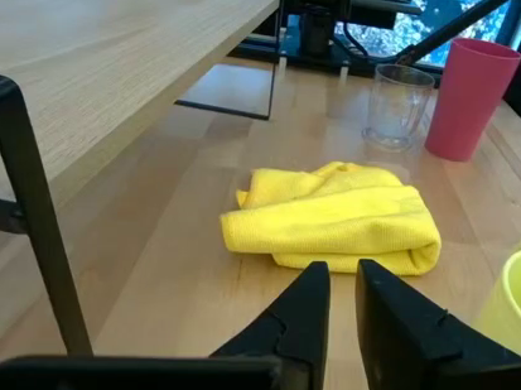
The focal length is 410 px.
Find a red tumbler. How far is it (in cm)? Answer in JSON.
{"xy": [482, 62], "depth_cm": 43.3}
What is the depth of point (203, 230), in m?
0.34
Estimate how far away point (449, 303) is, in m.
0.31
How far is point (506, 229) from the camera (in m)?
0.40
